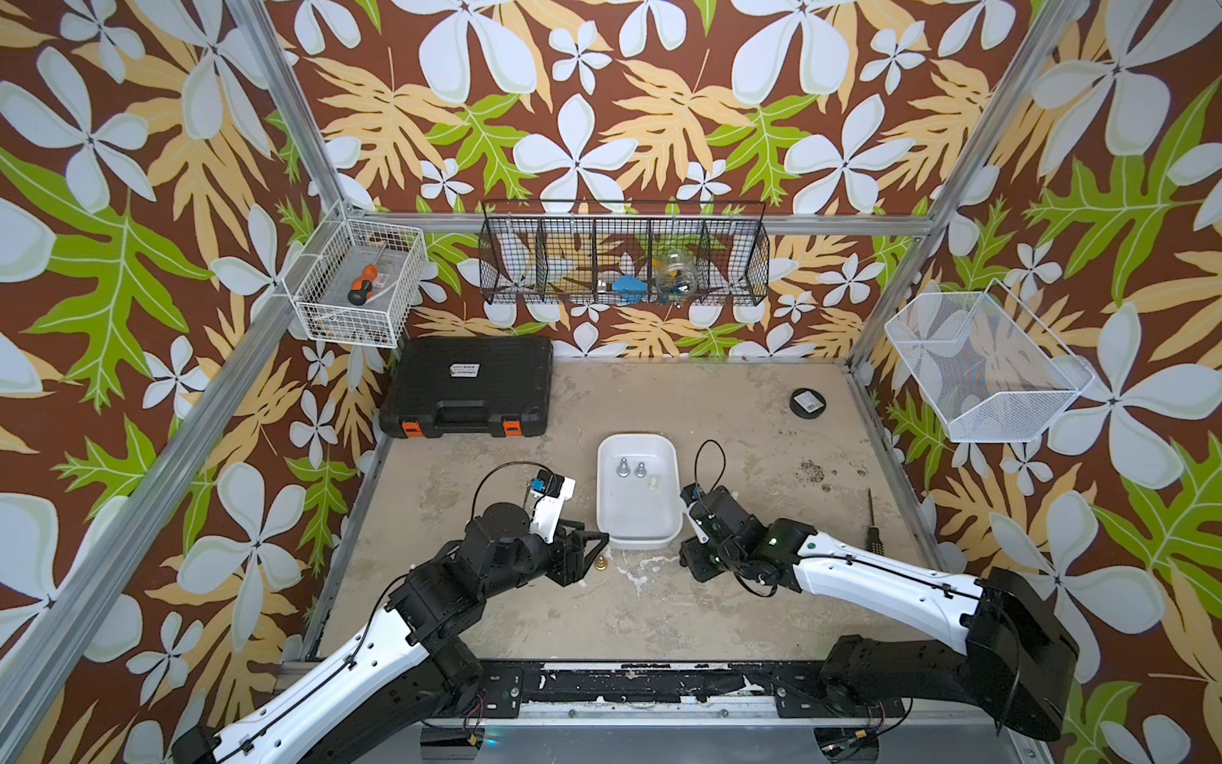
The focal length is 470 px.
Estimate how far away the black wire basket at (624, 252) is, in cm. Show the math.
True size ≈ 20.8 cm
Opposite edges: (624, 303), (625, 201)
Size in the image = √((625 - 624)² + (303 - 201)²) = 102 px
Distance from the camera = focal length × true size / size in the image = 470 × 20.8 / 102 = 95.8 cm
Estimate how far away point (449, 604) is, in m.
0.52
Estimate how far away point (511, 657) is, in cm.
78.9
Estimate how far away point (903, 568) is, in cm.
50.3
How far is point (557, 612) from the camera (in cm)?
84.0
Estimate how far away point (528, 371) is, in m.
1.13
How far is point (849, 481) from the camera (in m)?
1.02
